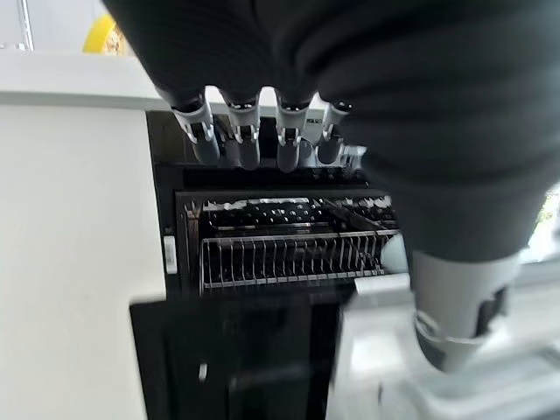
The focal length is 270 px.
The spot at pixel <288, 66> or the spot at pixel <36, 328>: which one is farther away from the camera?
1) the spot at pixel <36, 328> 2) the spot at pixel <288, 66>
1

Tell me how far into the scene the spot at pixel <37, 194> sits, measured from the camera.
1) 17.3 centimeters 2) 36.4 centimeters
2

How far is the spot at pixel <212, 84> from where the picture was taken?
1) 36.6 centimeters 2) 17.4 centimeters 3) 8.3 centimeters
3

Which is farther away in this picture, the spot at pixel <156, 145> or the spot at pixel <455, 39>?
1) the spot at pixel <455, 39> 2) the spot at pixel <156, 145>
2

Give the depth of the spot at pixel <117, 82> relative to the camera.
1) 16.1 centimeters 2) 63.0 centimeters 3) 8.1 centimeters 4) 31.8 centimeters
4

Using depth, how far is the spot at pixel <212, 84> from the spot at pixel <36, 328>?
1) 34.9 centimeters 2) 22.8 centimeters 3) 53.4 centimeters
3

